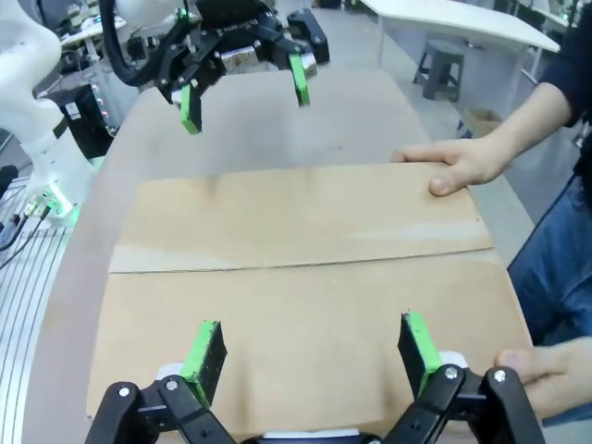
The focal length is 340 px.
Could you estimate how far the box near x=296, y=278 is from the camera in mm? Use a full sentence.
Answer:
The box near x=296, y=278 sits 258 millimeters from the camera.
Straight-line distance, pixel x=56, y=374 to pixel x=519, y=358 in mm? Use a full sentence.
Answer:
Pixel x=56, y=374 and pixel x=519, y=358 are 450 millimeters apart.
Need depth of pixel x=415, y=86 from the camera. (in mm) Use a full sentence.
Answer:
The depth of pixel x=415, y=86 is 2303 millimeters.
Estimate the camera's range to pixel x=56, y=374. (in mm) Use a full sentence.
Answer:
Pixel x=56, y=374 is at a depth of 294 millimeters.
